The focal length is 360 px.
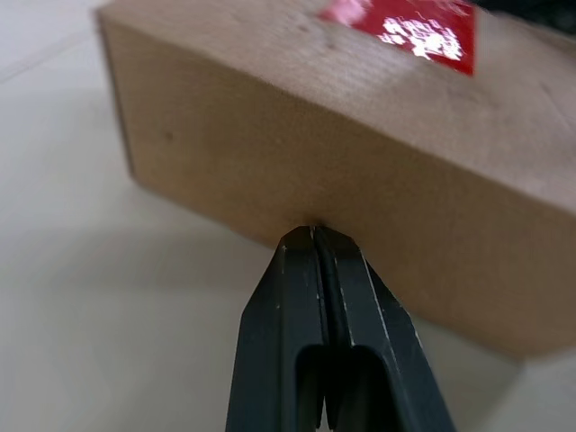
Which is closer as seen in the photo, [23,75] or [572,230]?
[572,230]

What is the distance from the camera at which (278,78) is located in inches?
2.92

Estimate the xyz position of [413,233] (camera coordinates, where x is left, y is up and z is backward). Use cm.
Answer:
(-3.0, -0.4, -8.3)

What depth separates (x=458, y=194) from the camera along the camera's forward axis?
7.4 cm

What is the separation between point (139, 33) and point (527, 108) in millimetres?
99

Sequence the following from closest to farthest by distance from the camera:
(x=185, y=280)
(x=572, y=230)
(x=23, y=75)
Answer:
(x=572, y=230)
(x=185, y=280)
(x=23, y=75)

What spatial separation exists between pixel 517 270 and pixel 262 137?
66 mm

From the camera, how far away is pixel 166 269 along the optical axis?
98 millimetres

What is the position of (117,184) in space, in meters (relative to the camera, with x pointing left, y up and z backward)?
(0.053, 0.010, -0.111)

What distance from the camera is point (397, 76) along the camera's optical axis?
88mm

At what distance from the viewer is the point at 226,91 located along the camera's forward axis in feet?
0.252

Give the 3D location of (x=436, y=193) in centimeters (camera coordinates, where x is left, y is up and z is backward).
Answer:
(-3.2, 0.5, -7.5)

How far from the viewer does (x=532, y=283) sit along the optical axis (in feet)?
0.268

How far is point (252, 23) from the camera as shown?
8.7cm

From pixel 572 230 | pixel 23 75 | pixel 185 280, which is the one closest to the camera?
pixel 572 230

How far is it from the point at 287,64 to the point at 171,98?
29 mm

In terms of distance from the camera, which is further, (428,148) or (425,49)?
(425,49)

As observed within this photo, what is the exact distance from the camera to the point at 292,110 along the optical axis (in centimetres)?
7.4

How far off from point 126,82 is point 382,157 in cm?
6.4

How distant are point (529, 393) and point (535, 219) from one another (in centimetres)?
5.7

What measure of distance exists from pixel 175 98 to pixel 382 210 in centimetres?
5.5

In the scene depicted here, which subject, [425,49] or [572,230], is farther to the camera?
[425,49]

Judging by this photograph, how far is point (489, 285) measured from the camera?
87 mm
